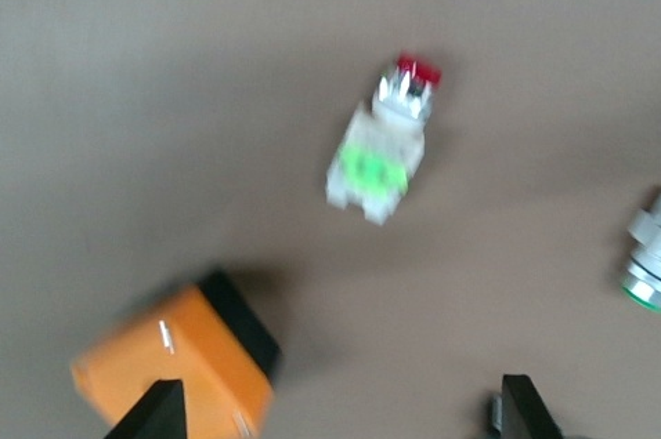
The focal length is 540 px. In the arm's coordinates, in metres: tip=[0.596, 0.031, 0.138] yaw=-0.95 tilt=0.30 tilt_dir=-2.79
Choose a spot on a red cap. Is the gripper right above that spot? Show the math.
Red cap: pixel (408, 64)
Spot straight below the gripper: (380, 217)
Gap right in the picture ≈ 0.014 m
Gap up in the picture ≈ 0.078 m
Picture right, in the arm's axes = (cos(yaw), sin(yaw)) = (cos(-0.95), sin(-0.95)) = (0.582, -0.813)
Picture up, in the arm's axes = (-sin(yaw), cos(yaw)) = (0.813, 0.582)
Move = gap right × picture right + gap up × picture up = 0.014 × (0.582, -0.813) + 0.078 × (0.813, 0.582) = (0.072, 0.034) m
New position = tip + move = (0.596, 0.031) + (0.072, 0.034) = (0.668, 0.065) m
Distance to move = √(0.072² + 0.034²) = 0.080 m
Lined up (within 0.02 m)? 0.080 ≥ 0.02, so no
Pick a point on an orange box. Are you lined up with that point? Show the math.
Orange box: pixel (202, 338)
Spot straight below the gripper: (380, 217)
Gap right in the picture ≈ -0.091 m
Gap up in the picture ≈ -0.057 m
Picture right, in the arm's axes = (cos(yaw), sin(yaw)) = (cos(-0.95), sin(-0.95)) = (0.582, -0.813)
Picture up, in the arm's axes = (-sin(yaw), cos(yaw)) = (0.813, 0.582)
Move = gap right × picture right + gap up × picture up = -0.091 × (0.582, -0.813) + (-0.057) × (0.813, 0.582) = (-0.099, 0.041) m
New position = tip + move = (0.596, 0.031) + (-0.099, 0.041) = (0.497, 0.072) m
Distance to move = √((-0.099)² + 0.041²) = 0.107 m
Lined up (within 0.02 m)? 0.107 ≥ 0.02, so no
